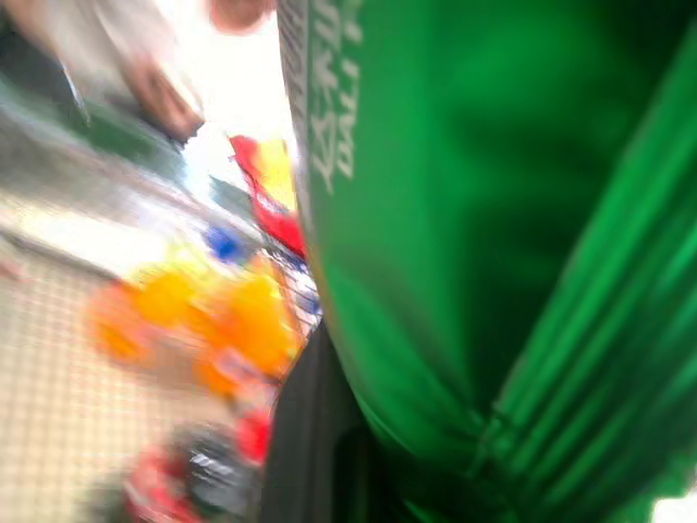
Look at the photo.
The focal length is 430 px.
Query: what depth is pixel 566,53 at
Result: From the viewpoint of this photo, pixel 566,53 is 5.2 centimeters away.
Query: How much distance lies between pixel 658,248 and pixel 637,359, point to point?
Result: The real-world distance between pixel 658,248 and pixel 637,359 is approximately 1.1 centimeters.
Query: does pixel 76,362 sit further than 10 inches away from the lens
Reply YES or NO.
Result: YES
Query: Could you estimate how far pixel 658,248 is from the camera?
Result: The camera sees pixel 658,248 at a depth of 4.3 centimeters.
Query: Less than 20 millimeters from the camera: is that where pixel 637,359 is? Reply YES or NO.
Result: NO
